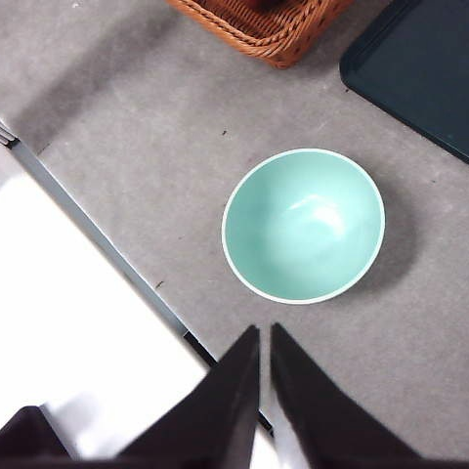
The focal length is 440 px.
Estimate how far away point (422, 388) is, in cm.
31.3
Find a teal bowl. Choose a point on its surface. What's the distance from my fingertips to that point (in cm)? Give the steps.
Where the fingertips would meet: pixel (266, 339), depth ≈ 12.3 cm
Teal bowl: pixel (304, 219), depth ≈ 37.7 cm
Ahead = object depth - fingertip depth = 37.7 - 12.3 = 25.4 cm
Right of the fingertips ≈ 3.5 cm
Down from the fingertips ≈ -4.2 cm
Total distance = sqrt(ahead^2 + right^2 + down^2) = sqrt(25.4^2 + 3.5^2 + (-4.2)^2) = 26.0 cm
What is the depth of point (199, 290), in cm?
38.4
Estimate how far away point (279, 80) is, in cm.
43.2
